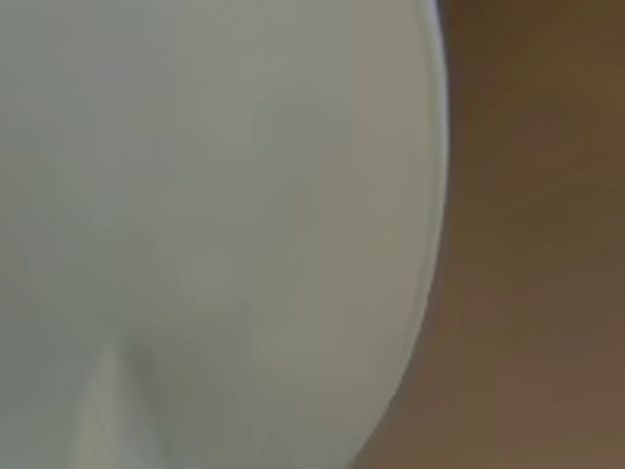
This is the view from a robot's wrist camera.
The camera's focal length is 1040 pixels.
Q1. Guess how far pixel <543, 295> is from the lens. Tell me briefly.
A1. Somewhere near 17.5 cm.

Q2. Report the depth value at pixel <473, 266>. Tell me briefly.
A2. Roughly 17.0 cm from the viewpoint.

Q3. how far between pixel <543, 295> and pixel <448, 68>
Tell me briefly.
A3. roughly 4.2 cm

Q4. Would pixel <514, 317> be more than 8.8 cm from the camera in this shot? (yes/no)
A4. Yes.

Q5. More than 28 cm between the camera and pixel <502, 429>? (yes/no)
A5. No.

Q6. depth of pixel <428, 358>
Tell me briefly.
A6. 17.4 cm.

